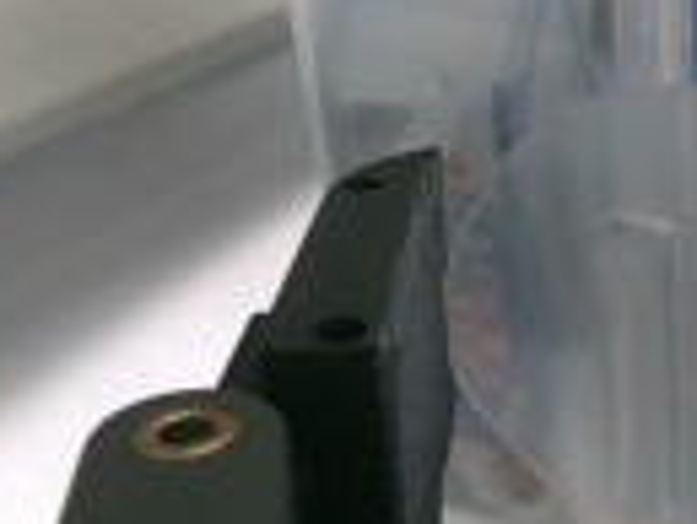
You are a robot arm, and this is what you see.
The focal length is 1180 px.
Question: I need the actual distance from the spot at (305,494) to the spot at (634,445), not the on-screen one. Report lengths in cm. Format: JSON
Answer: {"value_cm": 5.7}

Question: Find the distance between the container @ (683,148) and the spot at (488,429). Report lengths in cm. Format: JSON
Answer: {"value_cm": 5.4}

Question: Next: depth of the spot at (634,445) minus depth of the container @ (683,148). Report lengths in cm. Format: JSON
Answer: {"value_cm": 2.3}

